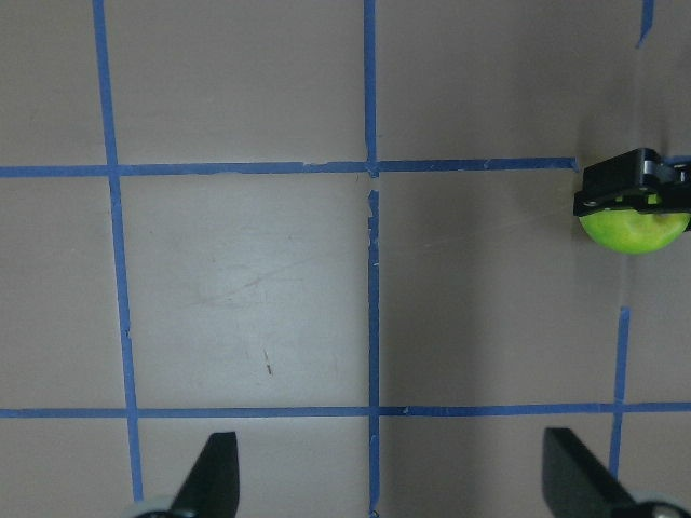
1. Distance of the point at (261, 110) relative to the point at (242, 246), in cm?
My estimate is 12.5 cm.
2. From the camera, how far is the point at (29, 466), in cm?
Roughly 50.6 cm from the viewpoint.
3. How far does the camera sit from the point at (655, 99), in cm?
Its depth is about 44.5 cm.
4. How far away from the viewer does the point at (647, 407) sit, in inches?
Estimated at 19.3 in.
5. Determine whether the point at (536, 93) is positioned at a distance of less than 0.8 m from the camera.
yes
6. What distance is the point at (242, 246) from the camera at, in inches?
About 18.5 in from the camera.
